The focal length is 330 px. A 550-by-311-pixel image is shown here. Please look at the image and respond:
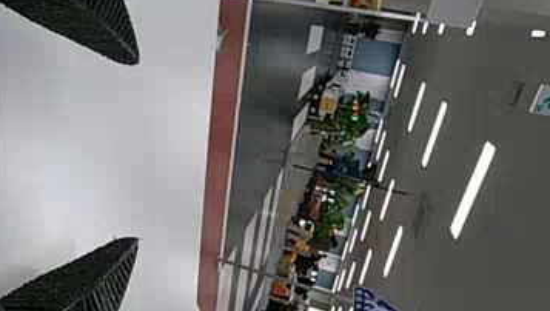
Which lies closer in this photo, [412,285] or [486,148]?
[486,148]

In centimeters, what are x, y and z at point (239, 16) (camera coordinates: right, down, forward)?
(-29.7, -116.2, 275.1)

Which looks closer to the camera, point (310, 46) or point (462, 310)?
point (462, 310)

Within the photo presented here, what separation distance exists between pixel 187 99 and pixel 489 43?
546.6cm

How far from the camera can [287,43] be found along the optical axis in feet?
15.250

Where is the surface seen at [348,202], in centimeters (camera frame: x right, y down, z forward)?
(253.3, 161.3, 1150.8)

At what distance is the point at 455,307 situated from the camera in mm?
3904

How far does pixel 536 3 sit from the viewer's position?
1.667 m

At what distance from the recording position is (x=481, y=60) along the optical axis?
478.0 centimetres

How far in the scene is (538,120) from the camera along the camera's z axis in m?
3.051

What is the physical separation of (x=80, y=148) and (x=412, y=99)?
9.946 meters

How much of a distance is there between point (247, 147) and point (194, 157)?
340.9cm

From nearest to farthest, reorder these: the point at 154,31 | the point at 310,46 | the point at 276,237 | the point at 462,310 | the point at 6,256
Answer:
the point at 6,256, the point at 154,31, the point at 462,310, the point at 310,46, the point at 276,237

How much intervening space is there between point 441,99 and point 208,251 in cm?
527.0

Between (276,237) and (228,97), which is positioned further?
(276,237)

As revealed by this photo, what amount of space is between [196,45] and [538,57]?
4.015 metres

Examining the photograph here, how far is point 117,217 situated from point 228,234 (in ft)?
12.382

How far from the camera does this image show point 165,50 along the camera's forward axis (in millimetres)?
383

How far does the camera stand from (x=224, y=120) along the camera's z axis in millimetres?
3011

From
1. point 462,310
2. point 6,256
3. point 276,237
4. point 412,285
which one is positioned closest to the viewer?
point 6,256

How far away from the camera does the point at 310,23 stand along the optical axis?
5923 mm

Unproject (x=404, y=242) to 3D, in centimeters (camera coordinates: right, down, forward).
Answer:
(254.7, 171.7, 659.3)

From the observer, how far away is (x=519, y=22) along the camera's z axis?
2028 millimetres
